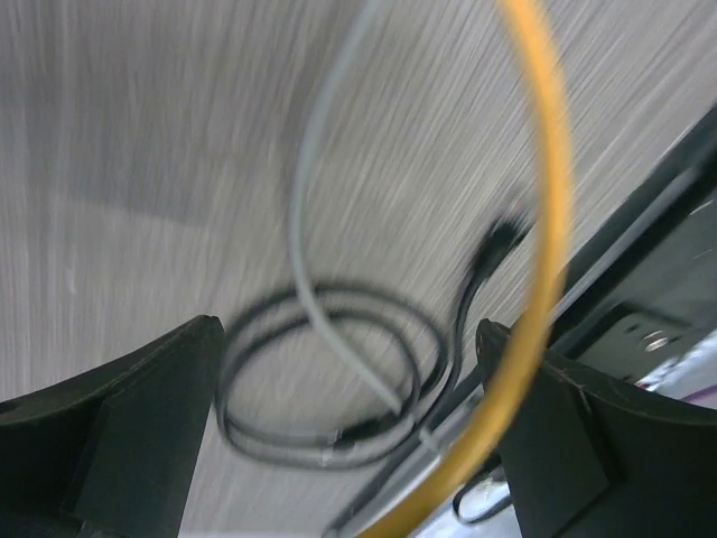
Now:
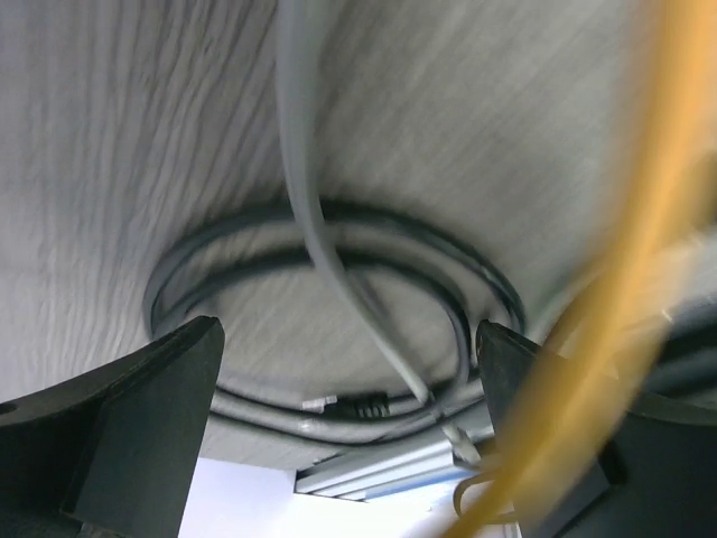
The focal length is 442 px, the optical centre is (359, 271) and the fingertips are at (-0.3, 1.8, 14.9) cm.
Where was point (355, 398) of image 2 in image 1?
[355, 425]
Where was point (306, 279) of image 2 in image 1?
[308, 336]
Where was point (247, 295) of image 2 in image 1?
[273, 355]
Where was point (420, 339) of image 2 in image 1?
[385, 366]
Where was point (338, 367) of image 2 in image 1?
[338, 402]
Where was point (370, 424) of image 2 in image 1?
[368, 441]
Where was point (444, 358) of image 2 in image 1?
[404, 379]
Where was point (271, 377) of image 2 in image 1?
[294, 420]
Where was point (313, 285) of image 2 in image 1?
[312, 339]
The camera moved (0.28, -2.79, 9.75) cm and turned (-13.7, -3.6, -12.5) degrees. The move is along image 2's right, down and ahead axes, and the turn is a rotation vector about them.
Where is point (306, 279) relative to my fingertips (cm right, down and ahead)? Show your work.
In image 1: (308, 336)
Lens distortion: small
Corrected for the turn = (308, 336) rotated by (13.7, 3.6, 12.5) degrees = (335, 221)
Parallax in y = 221 - 279 = -58 px
Pixels from centre = 221 - 271 = -50 px
Depth = (focal length * move down - pixels from centre * move ahead) / parallax = (442 * (-2.79) - (-50) * 9.75) / (-58) = (-1233.18 - (-487.5)) / (-58) = -745.68 / (-58) = 12.9 cm
Right of the camera = (x - centre x) * depth / focal length = (306 - 359) * 12.9 / 442 = -1.5 cm
Down from the camera = (y - centre y) * depth / focal length = (279 - 271) * 12.9 / 442 = 0.2 cm
Offset = (right, down, depth) - fingertips = (-1.5, 0.2, 12.9) - (-0.3, 1.8, 14.9) = (-1.2, -1.6, -2.0) cm
Would closing now pinch that exact spot? no
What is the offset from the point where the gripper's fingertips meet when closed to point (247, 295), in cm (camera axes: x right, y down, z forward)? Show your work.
In image 1: (273, 355)
Lens distortion: small
Corrected for the turn = (273, 355) rotated by (13.7, 3.6, 12.5) degrees = (298, 232)
Parallax in y = 232 - 295 = -63 px
Pixels from centre = 232 - 271 = -39 px
Depth = (focal length * move down - pixels from centre * move ahead) / parallax = (442 * (-2.79) - (-39) * 9.75) / (-63) = (-1233.18 - (-380.25)) / (-63) = -852.93 / (-63) = 13.5 cm
Right of the camera = (x - centre x) * depth / focal length = (247 - 359) * 13.5 / 442 = -3.4 cm
Down from the camera = (y - centre y) * depth / focal length = (295 - 271) * 13.5 / 442 = 0.7 cm
Offset = (right, down, depth) - fingertips = (-3.4, 0.7, 13.5) - (-0.3, 1.8, 14.9) = (-3.1, -1.1, -1.4) cm
Would closing now pinch that exact spot? maybe
